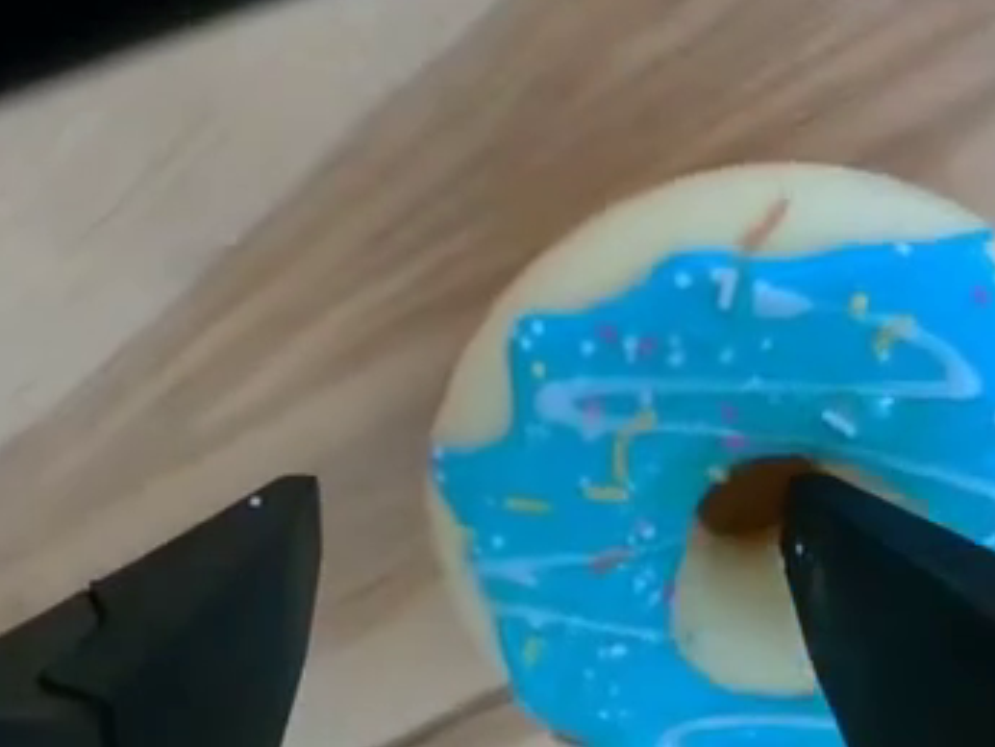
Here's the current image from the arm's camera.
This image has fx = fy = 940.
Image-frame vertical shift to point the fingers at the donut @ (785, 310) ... up
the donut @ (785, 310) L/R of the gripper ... right
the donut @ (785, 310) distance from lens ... 10.5 centimetres
